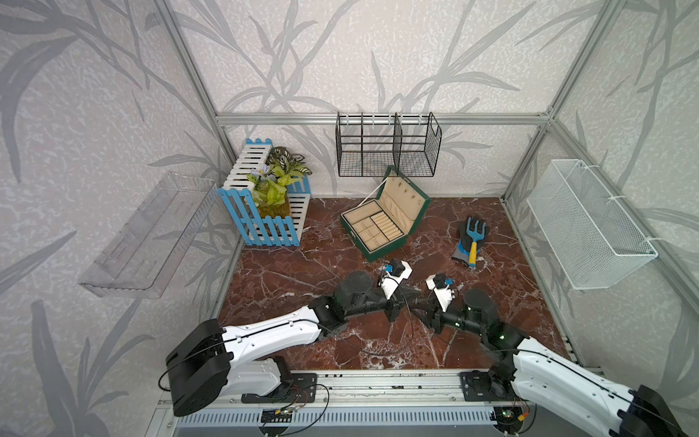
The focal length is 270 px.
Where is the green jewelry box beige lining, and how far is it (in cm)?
(377, 226), 105.2 cm
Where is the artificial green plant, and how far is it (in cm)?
(269, 182), 89.9 cm
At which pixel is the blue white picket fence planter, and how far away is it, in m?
(237, 193), 0.864 m
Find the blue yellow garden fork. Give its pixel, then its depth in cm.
(475, 235), 107.4 cm
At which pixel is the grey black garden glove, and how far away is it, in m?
(461, 255), 1.030 m
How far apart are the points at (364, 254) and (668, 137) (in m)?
0.867
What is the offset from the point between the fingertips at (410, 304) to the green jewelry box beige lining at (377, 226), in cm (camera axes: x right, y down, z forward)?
-8.4, -21.7, 28.3
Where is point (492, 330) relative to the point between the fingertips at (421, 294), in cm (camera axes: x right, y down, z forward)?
15.8, 7.3, -5.2
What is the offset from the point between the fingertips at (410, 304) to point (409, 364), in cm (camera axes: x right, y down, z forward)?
0.2, 18.3, 2.4
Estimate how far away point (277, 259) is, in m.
1.027
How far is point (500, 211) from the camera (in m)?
1.188
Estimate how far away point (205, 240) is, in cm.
94.3
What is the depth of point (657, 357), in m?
0.630
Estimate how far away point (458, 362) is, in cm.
79.8
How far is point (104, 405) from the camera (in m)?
0.582
